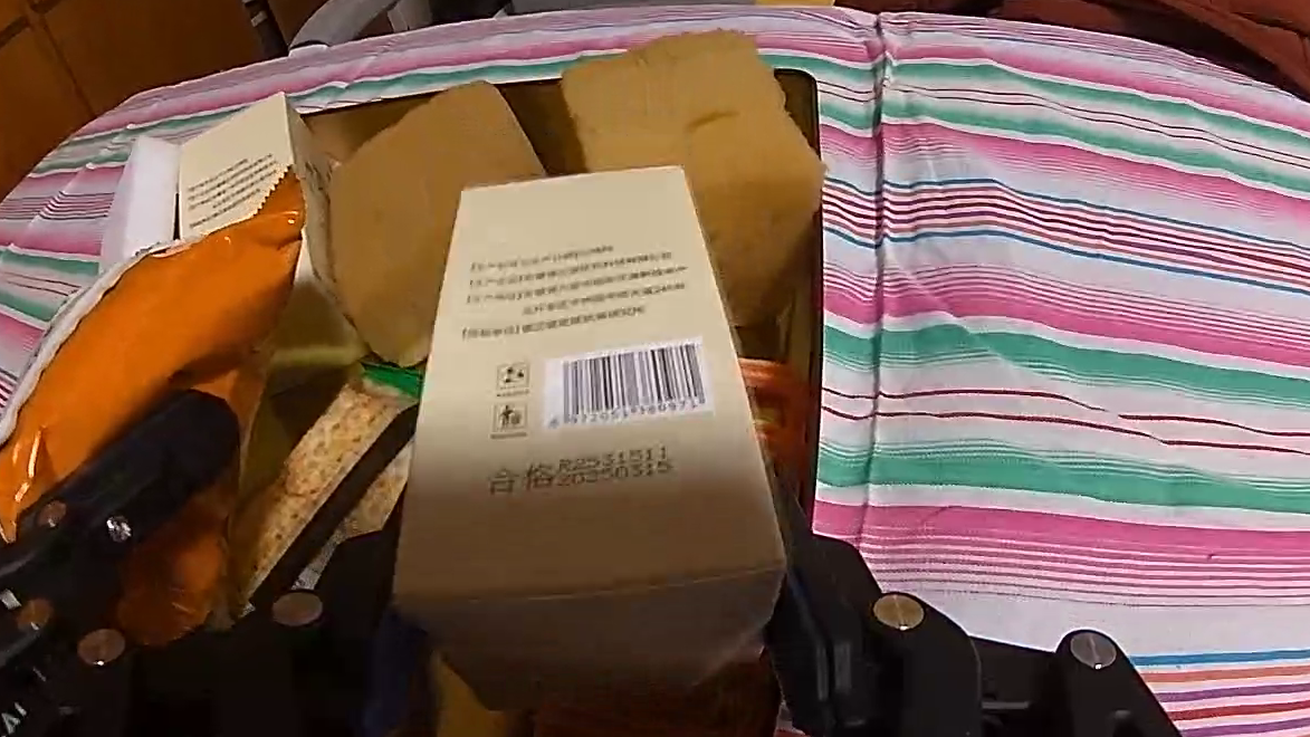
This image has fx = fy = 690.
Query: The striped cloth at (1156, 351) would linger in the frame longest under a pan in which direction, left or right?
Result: Right.
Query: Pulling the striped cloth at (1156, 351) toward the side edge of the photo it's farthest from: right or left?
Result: Left.
